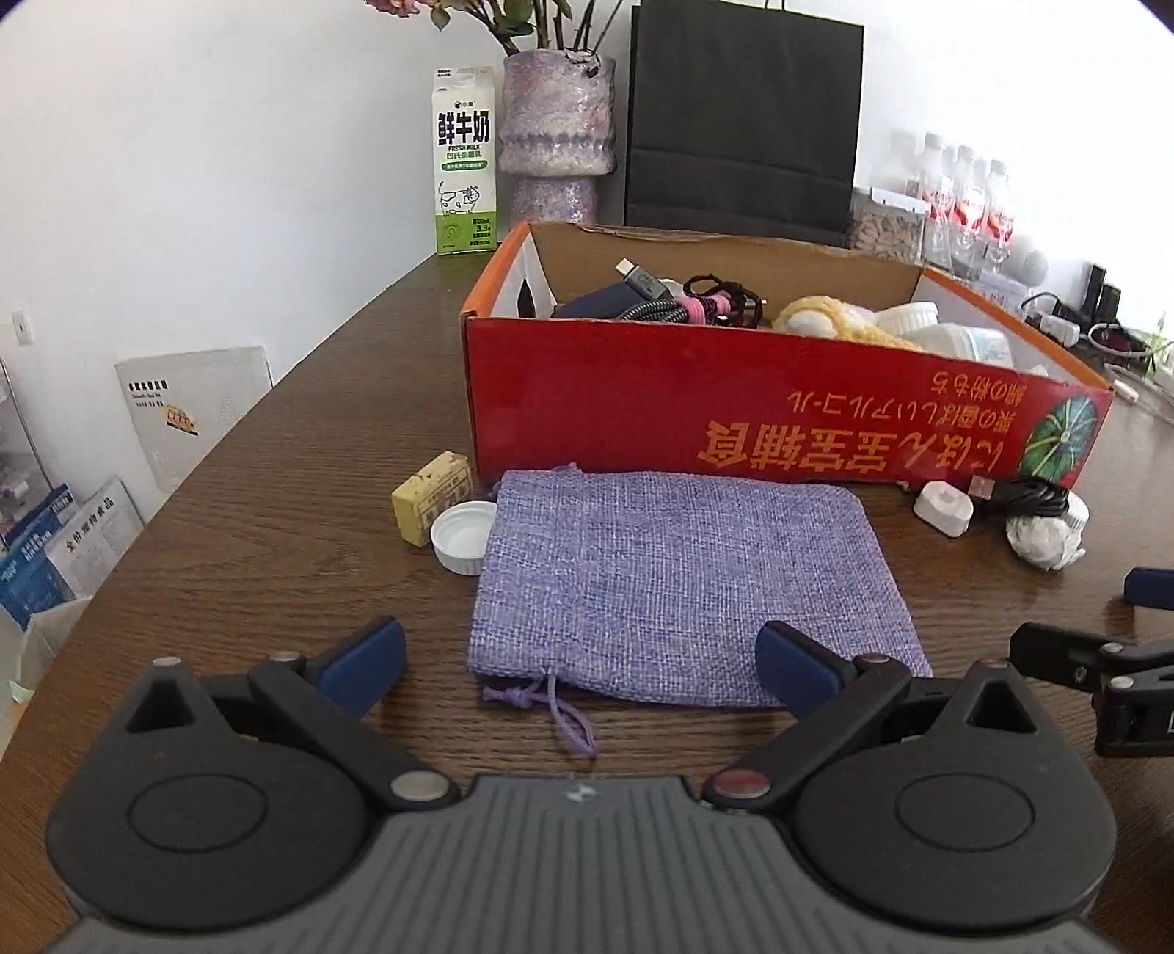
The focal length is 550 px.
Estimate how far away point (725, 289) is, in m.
0.25
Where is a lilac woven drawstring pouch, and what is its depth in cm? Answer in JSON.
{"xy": [642, 588], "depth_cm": 16.1}
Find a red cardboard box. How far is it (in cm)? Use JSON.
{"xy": [596, 395], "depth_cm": 19.0}
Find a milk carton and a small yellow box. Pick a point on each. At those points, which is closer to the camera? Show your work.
Milk carton: pixel (462, 150), depth ≈ 51.8 cm
Small yellow box: pixel (438, 485), depth ≈ 18.6 cm
Compare the depths: 18.6 < 51.8
Closer to the camera: small yellow box
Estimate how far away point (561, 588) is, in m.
0.15
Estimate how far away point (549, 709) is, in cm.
14.0
